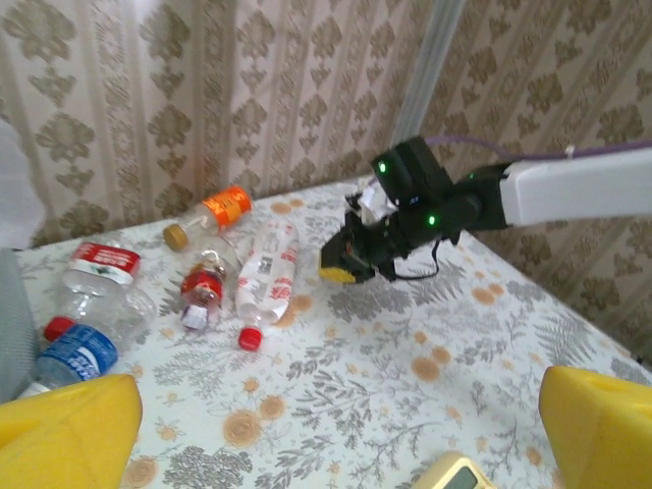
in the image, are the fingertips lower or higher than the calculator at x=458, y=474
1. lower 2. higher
2.

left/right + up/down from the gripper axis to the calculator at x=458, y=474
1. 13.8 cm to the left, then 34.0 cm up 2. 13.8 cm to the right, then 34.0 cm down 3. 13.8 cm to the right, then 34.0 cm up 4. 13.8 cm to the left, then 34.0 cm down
2.

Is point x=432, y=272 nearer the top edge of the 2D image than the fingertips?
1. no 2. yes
2.

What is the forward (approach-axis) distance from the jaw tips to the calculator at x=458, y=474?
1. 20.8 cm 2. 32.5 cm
1.

